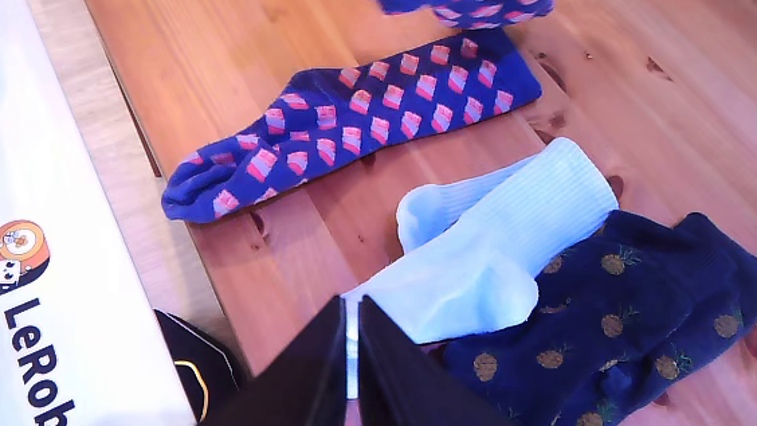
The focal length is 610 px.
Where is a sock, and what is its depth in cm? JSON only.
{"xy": [330, 117], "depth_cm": 45.2}
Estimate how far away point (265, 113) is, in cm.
44.3
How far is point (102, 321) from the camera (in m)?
0.366
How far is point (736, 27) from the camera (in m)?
0.554
